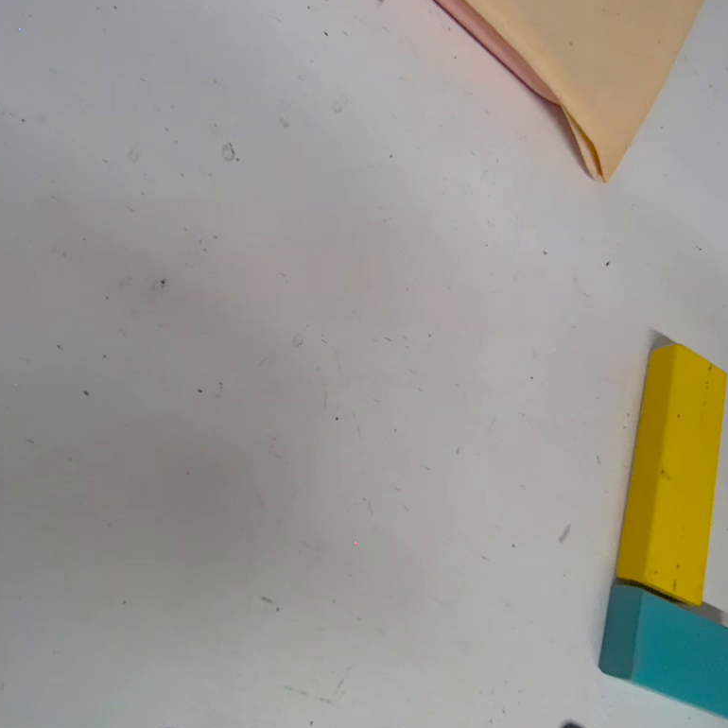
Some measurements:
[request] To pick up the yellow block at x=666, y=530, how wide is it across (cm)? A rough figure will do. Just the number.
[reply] 3
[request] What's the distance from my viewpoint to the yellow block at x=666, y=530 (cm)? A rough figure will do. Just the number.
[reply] 23
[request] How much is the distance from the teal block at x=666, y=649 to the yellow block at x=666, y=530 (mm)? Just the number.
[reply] 38
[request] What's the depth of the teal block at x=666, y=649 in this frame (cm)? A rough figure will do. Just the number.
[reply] 22
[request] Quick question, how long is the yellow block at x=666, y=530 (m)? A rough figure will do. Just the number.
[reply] 0.09
